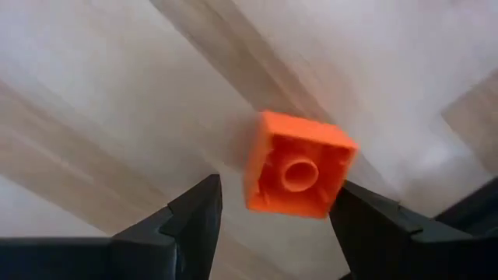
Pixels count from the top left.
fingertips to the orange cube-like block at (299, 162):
2.8 cm
